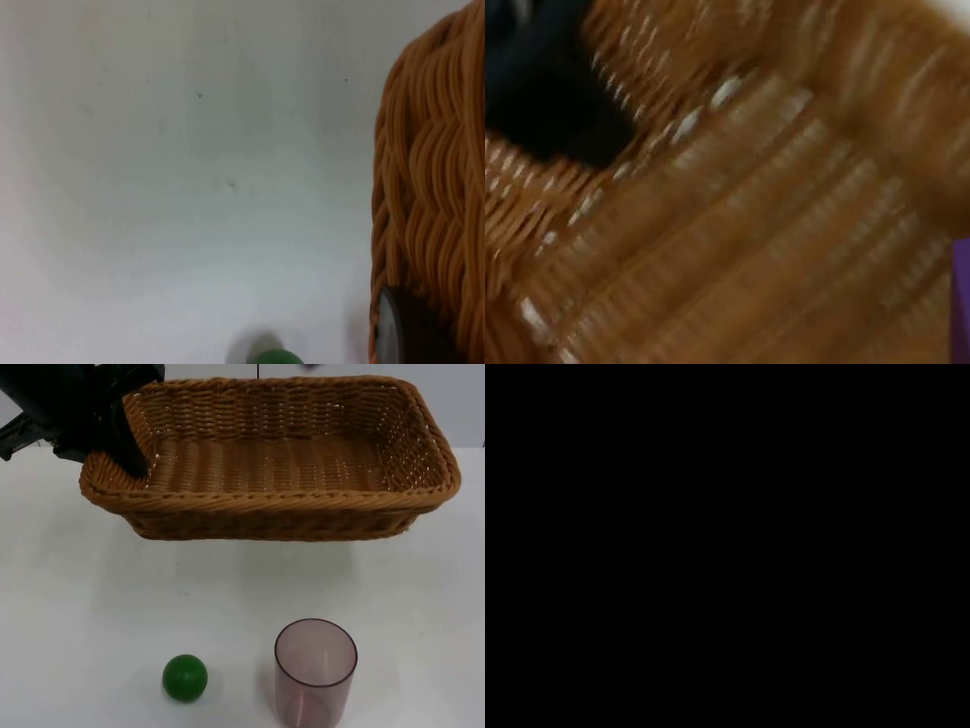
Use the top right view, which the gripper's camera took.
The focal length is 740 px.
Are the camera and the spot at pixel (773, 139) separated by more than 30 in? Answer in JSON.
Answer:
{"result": false}
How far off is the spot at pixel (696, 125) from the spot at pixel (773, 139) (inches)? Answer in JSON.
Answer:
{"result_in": 1.8}
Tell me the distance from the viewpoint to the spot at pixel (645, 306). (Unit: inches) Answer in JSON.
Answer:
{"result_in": 15.6}
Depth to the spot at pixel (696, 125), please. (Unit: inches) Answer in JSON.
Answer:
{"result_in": 17.1}
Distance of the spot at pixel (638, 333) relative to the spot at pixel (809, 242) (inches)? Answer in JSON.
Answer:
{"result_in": 4.1}
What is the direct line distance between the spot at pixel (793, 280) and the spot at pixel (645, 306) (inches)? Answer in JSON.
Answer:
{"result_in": 3.2}
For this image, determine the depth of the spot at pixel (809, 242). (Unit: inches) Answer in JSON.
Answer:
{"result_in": 16.0}
